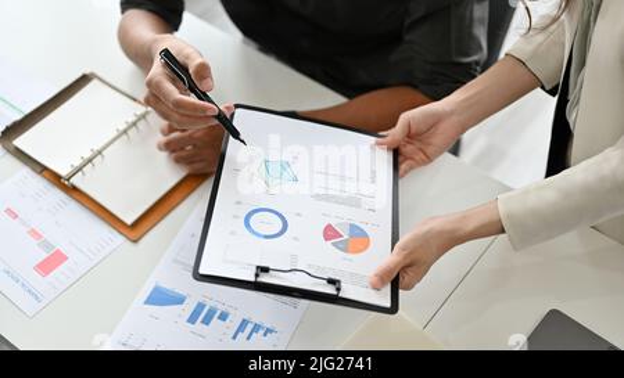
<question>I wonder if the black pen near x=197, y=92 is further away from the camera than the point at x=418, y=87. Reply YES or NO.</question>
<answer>NO</answer>
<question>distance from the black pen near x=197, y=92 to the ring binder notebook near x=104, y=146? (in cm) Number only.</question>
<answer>16.5</answer>
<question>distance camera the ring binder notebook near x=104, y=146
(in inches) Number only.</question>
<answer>51.0</answer>
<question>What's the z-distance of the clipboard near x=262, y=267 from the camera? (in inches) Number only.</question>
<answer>43.4</answer>
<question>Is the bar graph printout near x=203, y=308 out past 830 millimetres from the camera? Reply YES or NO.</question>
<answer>YES</answer>
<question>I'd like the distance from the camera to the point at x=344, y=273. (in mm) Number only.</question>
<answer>1123</answer>
